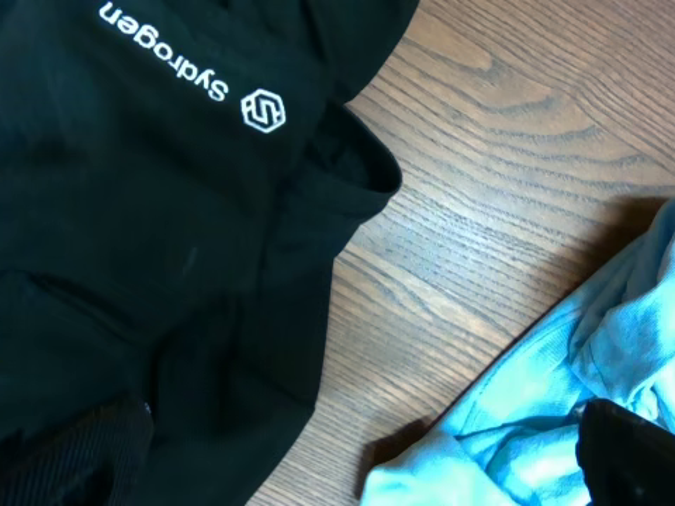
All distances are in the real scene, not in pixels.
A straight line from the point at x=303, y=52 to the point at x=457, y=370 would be 18.0 cm long.
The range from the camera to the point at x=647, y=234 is 22.1 cm.
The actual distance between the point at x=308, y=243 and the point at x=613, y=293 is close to 15.8 cm.
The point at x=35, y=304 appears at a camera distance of 19.7 cm.
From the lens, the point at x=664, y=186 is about 24.6 cm away.
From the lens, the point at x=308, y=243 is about 21.8 cm away.
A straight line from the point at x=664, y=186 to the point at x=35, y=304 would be 32.0 cm long.
